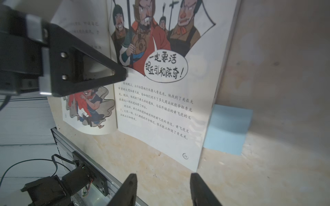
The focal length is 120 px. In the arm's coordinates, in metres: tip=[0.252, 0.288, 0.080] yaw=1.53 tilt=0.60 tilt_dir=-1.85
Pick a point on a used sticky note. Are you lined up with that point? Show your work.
Used sticky note: at (228, 128)
Spot straight below the gripper: (192, 135)
Gap right in the image: about 0.037 m
Gap up in the image: about 0.020 m
Image right, in the arm's axes = (cos(yaw), sin(yaw)) = (cos(1.53), sin(1.53)) = (0.041, 0.999)
Image up, in the arm's axes = (-sin(yaw), cos(yaw)) = (-0.999, 0.041)
Move = gap right * image right + gap up * image up = 0.037 * (0.041, 0.999) + 0.020 * (-0.999, 0.041) = (-0.018, 0.038) m
Goal = tip + move = (0.252, 0.288) + (-0.018, 0.038) = (0.234, 0.326) m
Distance to move = sqrt((-0.018)^2 + 0.038^2) = 0.042 m
Lined up (within 0.02 m)? 0.042 >= 0.02, so no
